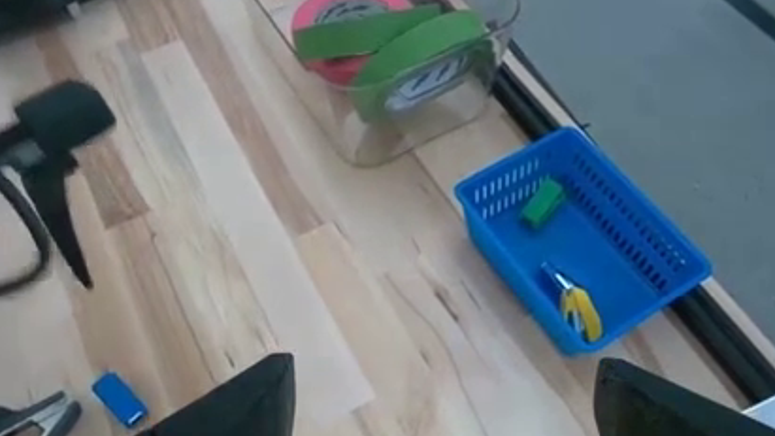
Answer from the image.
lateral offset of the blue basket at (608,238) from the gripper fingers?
15.9 cm to the right

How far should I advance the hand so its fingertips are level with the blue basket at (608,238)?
Approximately 36.4 cm

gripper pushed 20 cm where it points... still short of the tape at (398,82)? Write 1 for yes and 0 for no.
1

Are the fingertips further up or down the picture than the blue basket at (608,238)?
Down

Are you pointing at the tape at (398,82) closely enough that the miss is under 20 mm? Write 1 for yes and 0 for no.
0

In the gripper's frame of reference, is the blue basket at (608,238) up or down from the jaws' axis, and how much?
8.5 cm down

